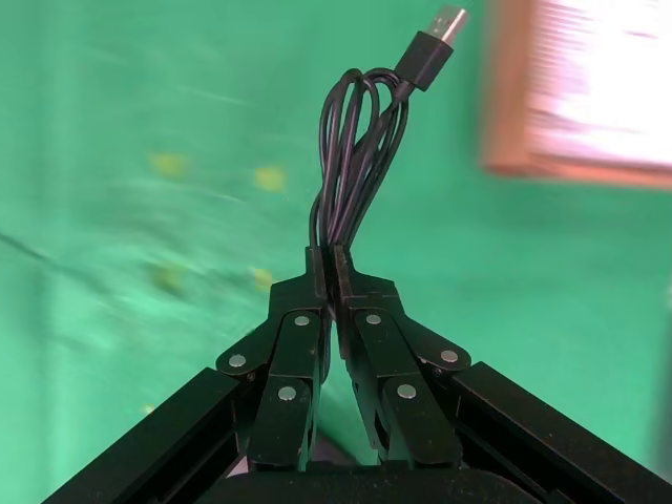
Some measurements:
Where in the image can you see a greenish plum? not in this picture
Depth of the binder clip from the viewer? binder clip not found
